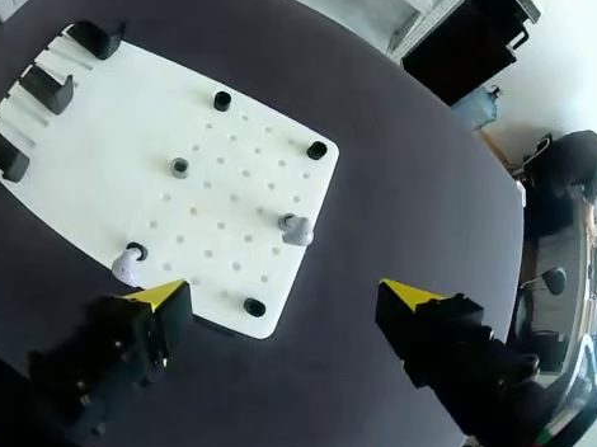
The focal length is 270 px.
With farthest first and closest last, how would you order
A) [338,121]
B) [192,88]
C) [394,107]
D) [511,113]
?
[511,113]
[394,107]
[338,121]
[192,88]

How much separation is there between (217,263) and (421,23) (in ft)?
4.267

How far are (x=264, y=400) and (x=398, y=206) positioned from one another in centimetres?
19.8

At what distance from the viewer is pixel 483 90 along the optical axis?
1.138m

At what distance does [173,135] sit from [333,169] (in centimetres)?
12.4

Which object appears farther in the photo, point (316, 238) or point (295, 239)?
point (316, 238)

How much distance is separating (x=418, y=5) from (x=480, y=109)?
73.8 centimetres

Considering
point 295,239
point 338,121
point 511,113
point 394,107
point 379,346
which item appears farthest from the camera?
point 511,113

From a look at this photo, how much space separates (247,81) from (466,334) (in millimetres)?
224

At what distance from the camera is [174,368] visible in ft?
0.482

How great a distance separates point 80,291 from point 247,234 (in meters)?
0.125

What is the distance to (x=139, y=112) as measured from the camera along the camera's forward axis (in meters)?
0.158

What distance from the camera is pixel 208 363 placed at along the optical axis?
0.156 meters

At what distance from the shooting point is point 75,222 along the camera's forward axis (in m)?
0.132

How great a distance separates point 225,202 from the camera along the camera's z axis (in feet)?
0.570

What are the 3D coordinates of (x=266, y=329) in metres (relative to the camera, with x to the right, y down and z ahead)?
(-0.021, 0.072, 0.170)

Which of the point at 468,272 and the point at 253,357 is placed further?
the point at 468,272

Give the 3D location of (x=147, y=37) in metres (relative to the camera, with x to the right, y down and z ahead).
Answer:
(-0.137, -0.164, 0.170)

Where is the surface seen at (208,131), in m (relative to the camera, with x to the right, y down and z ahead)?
(-0.064, -0.065, 0.176)

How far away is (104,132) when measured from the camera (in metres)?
0.146

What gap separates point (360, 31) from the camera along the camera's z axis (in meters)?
1.152

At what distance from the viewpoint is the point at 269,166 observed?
0.190m

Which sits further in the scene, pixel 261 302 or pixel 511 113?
pixel 511 113
